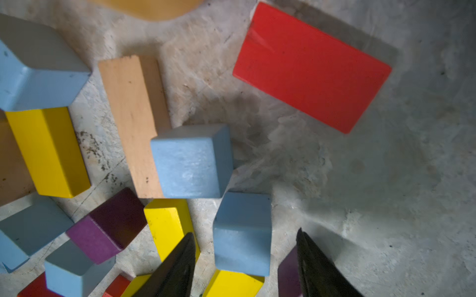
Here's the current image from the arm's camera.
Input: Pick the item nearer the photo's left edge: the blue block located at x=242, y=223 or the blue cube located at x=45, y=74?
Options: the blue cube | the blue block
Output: the blue cube
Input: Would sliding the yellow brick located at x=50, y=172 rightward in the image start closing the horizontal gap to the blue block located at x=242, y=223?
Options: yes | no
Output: yes
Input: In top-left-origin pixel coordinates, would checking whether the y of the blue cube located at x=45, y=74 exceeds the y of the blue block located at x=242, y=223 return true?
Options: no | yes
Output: no
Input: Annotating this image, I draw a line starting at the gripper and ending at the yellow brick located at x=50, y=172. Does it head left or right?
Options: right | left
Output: left
